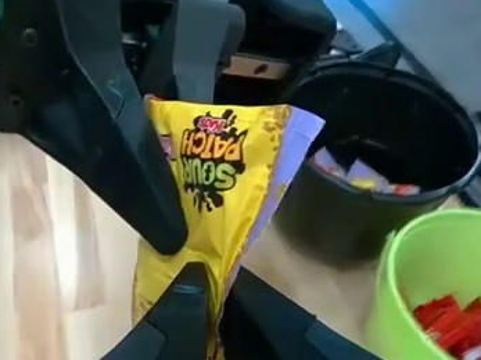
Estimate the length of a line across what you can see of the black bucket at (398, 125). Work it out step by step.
True size: about 19.8 cm
Edge pixels: (275, 219), (442, 88)
Apparent size = sqrt((442 - 275)^2 + (219 - 88)^2) = 212 px
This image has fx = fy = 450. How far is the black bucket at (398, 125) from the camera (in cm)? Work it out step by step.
Depth = focal length * true size / apparent size = 450 * 19.8 / 212 = 42.0 cm
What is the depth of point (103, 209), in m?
0.497
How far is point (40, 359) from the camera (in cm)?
39.5
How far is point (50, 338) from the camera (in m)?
0.407
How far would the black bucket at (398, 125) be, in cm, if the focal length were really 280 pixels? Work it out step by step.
Depth = focal length * true size / apparent size = 280 * 19.8 / 212 = 26.2 cm
